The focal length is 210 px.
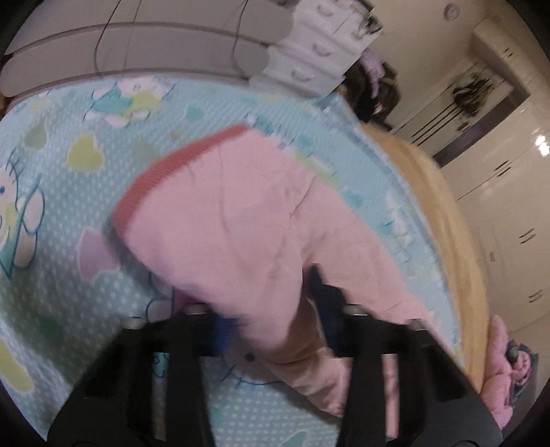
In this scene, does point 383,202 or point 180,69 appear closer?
point 383,202

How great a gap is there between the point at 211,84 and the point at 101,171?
0.182 meters

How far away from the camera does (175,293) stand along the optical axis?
11.2 cm

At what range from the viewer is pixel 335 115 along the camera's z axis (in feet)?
1.174

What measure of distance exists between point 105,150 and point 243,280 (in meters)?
0.144

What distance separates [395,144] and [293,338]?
65.5cm

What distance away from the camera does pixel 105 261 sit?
9.5cm

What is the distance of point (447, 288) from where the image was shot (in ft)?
1.143

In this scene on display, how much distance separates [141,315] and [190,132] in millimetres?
154

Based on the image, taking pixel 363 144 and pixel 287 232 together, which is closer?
pixel 287 232

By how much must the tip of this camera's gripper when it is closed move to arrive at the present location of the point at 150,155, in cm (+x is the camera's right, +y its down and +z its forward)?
(-9.8, -8.4, 0.9)

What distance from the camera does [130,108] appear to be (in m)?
0.146

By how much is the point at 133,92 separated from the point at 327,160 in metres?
0.247

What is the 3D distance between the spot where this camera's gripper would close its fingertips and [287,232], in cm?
2.8

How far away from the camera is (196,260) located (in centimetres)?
9.6

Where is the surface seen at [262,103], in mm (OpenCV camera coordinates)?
(-17, -155, 254)

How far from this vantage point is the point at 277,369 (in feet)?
0.334

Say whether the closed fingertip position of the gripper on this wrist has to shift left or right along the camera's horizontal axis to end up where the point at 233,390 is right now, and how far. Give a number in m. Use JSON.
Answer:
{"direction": "left", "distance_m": 0.026}

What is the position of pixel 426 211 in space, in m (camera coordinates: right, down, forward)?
(0.380, -0.021, 0.436)

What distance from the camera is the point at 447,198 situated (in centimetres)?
81.5

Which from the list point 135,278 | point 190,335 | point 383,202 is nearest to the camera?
point 190,335

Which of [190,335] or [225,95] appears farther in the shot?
[225,95]

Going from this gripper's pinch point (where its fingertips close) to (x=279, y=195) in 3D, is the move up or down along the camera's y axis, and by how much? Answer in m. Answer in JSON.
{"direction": "up", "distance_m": 0.052}

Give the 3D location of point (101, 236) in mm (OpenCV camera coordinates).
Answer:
(-108, 10, 98)

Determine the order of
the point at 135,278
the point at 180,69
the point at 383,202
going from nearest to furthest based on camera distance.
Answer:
the point at 135,278, the point at 383,202, the point at 180,69

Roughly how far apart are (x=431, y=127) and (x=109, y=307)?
121.37 inches

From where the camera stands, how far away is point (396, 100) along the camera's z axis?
145.8 cm
